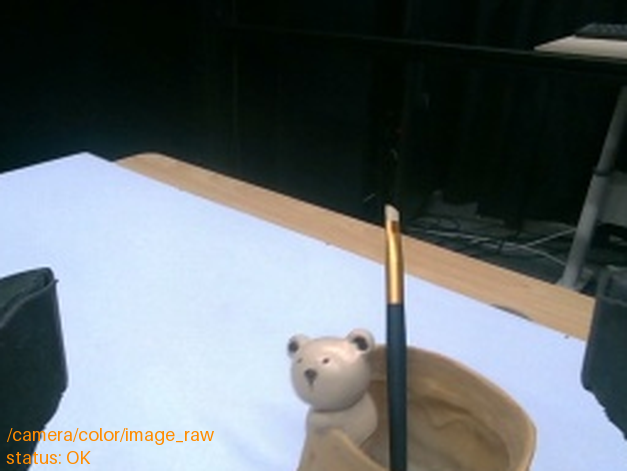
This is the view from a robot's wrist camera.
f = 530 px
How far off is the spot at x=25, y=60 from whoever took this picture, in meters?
1.159
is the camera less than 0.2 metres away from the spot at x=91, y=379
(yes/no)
No.
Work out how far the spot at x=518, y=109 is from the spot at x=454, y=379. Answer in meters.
1.922
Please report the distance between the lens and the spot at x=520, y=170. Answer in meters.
2.003
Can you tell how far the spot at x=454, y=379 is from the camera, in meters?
0.215
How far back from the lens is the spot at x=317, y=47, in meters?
1.298
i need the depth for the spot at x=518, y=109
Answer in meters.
1.948
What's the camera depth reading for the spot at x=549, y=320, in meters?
0.406
